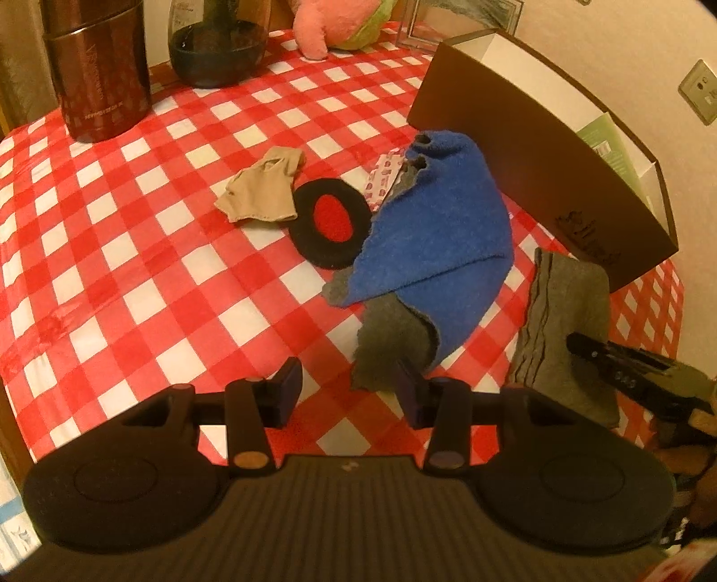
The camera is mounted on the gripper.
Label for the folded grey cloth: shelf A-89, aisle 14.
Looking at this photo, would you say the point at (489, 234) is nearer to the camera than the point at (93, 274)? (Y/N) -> N.
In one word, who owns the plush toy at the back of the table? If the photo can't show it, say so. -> Unknown
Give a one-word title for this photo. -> Tabletop
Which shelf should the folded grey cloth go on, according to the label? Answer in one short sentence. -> It should go on shelf A-89.
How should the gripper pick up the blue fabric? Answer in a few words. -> Pinch a raised fold gently
